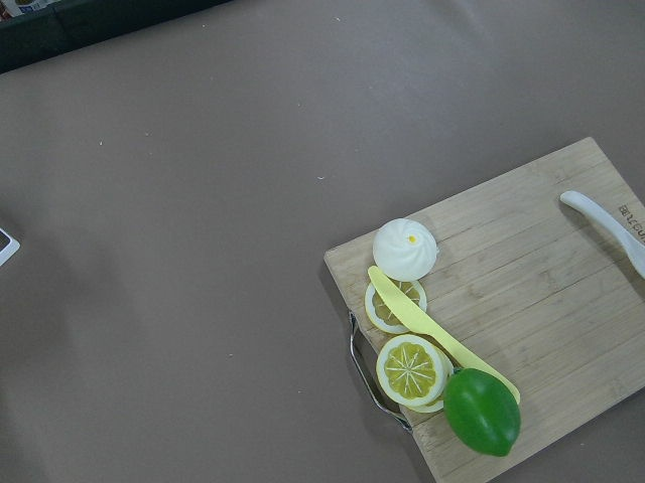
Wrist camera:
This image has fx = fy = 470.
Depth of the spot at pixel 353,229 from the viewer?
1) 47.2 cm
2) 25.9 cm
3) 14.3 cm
1) 47.2 cm
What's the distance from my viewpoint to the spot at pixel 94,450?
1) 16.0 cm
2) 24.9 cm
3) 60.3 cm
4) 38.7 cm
4) 38.7 cm
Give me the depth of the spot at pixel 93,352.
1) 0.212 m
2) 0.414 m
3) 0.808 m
2) 0.414 m
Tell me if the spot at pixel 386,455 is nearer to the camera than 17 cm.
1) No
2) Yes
1) No
